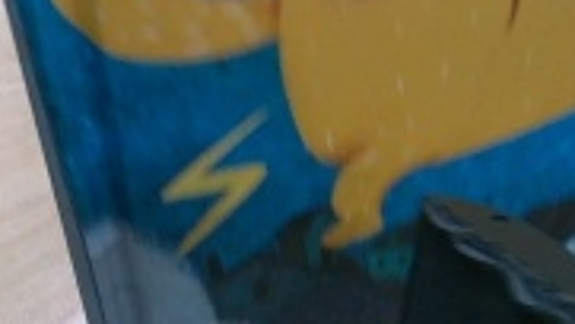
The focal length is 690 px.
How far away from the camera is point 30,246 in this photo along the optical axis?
0.618 feet

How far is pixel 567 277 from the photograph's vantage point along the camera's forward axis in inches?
3.33

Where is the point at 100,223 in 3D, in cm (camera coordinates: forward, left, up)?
(11.1, 3.1, -1.0)

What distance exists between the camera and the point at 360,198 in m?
0.133

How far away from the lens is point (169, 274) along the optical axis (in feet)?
0.401

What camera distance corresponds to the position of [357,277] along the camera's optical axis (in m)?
0.141

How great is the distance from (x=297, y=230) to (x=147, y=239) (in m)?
0.029

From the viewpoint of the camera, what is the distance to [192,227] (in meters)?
0.121

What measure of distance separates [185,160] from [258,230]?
0.021 meters

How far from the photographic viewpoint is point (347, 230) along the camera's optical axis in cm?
13.5

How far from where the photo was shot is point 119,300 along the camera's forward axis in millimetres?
119

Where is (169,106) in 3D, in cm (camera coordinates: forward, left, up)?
(10.9, 1.9, 0.9)

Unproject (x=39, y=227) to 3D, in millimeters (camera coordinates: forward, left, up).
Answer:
(194, 73, -19)

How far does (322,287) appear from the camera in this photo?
0.456 ft
